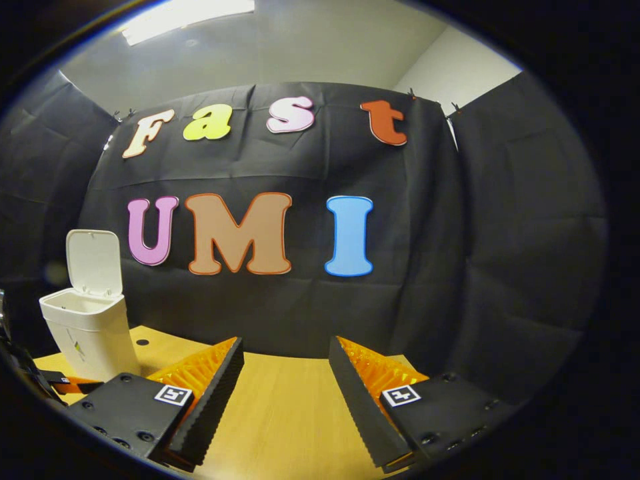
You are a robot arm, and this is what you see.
true distance pixel <465, 293> to pixel <166, 216>: 114.0 cm
pixel <166, 216> camera distance: 65.2 cm
camera-to-pixel <277, 220> distance: 66.5 cm
